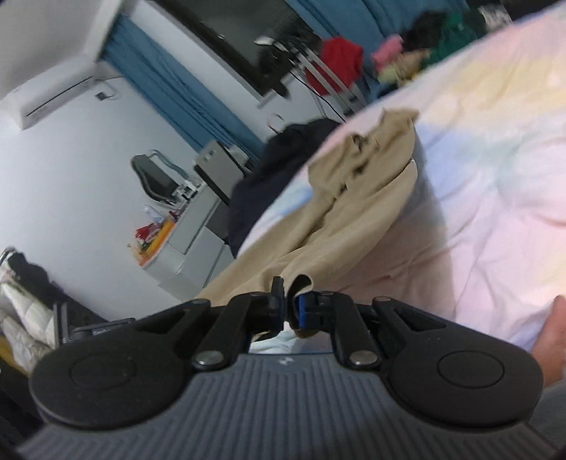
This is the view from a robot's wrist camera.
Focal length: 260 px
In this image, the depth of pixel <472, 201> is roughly 1.0 ft.
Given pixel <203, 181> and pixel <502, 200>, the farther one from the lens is pixel <203, 181>.
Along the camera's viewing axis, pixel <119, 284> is 4.4 ft out.
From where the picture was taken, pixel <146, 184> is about 5.4 ft away.
